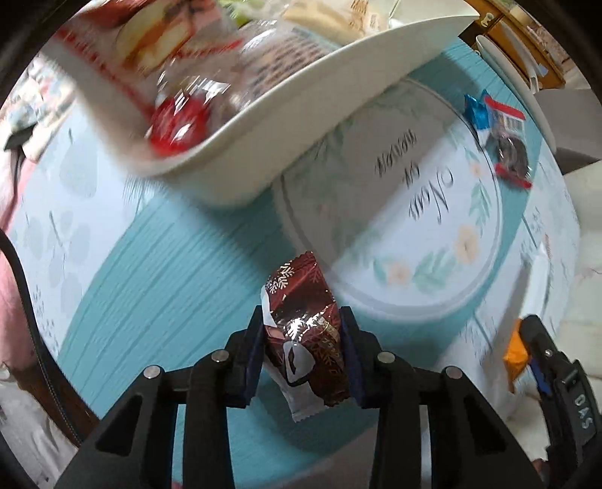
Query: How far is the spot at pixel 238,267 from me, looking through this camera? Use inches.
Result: 4.6 in.
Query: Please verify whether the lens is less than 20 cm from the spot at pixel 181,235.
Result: Yes.
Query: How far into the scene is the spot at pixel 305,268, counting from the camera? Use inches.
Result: 4.2 in.
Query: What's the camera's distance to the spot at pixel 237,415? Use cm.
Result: 11.4 cm.
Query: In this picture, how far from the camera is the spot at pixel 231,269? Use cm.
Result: 11.7 cm.
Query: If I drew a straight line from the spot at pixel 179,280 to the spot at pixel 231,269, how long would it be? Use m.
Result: 0.031 m.
